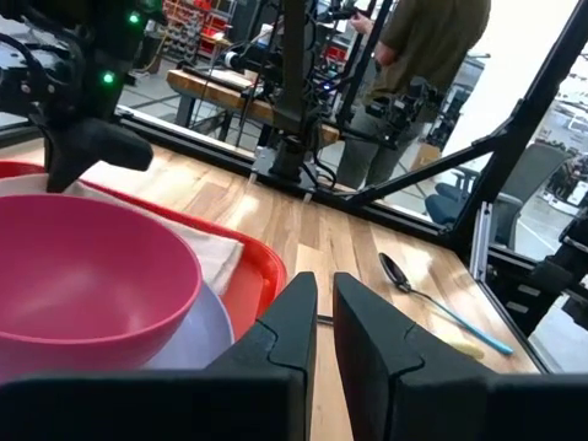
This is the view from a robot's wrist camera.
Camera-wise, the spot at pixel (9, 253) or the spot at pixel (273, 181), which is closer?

I'd say the spot at pixel (9, 253).

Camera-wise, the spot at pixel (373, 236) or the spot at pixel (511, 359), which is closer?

I'd say the spot at pixel (511, 359).

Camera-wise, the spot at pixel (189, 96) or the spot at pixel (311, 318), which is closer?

I'd say the spot at pixel (311, 318).

